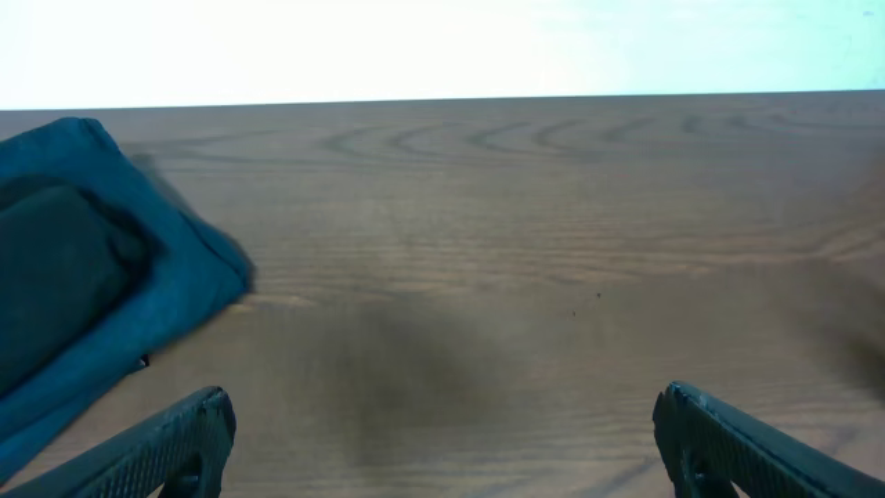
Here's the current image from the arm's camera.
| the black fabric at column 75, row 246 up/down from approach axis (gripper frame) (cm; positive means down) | 6.4 |
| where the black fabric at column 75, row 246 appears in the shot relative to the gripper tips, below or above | above |
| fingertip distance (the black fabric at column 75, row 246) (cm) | 34.2 |
